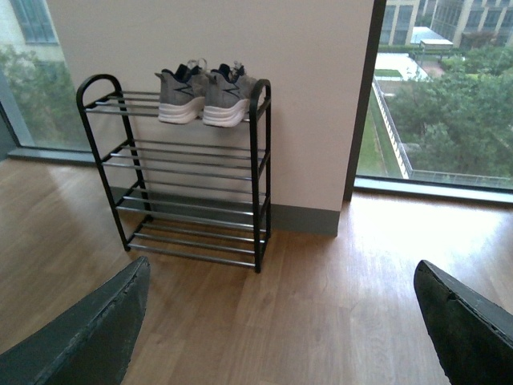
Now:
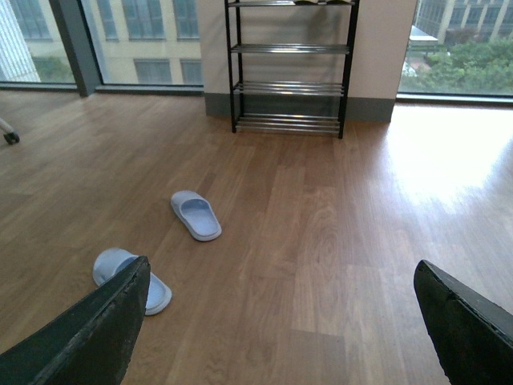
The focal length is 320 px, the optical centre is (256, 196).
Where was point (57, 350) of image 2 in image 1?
on the gripper
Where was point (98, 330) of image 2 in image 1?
on the gripper
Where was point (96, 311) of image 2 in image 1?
on the gripper
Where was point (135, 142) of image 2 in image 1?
hidden
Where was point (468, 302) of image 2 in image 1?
on the gripper
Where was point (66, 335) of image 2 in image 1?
on the gripper
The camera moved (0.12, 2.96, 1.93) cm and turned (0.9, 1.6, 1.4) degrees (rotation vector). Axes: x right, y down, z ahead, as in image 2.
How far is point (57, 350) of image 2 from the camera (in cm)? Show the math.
In image 1: it moves with the camera, so can't triangulate
Depth by eye ≈ 6.2 cm
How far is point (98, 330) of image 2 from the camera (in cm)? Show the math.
In image 1: it moves with the camera, so can't triangulate
Depth by eye ≈ 7.1 cm
